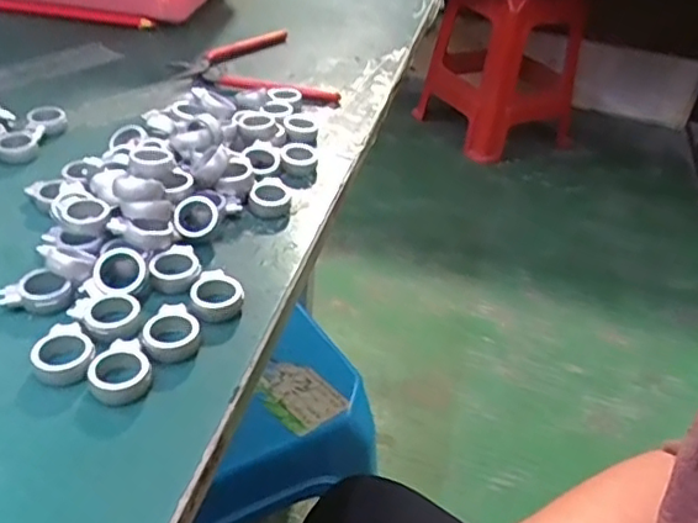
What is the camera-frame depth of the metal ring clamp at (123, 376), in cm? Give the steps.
Edge pixels: (119, 339), (119, 406)
Real size across the view ≈ 2.9 cm
Size in pixels = 406 − 339 = 67 px
Focal length ≈ 690 px
Depth = focal length × real size ÷ size in pixels = 690 × 2.9 ÷ 67 = 29.9 cm
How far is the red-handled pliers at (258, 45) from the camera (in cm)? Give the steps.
Edge pixels: (168, 64), (340, 94)
Real size across the view ≈ 14.7 cm
Size in pixels = √((340 − 168)² + (94 − 64)²) = 175 px
Depth = focal length × real size ÷ size in pixels = 690 × 14.7 ÷ 175 = 58.0 cm
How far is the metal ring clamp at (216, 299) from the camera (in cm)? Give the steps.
Edge pixels: (189, 296), (244, 296)
Real size across the view ≈ 2.8 cm
Size in pixels = 244 − 189 = 55 px
Depth = focal length × real size ÷ size in pixels = 690 × 2.8 ÷ 55 = 35.1 cm
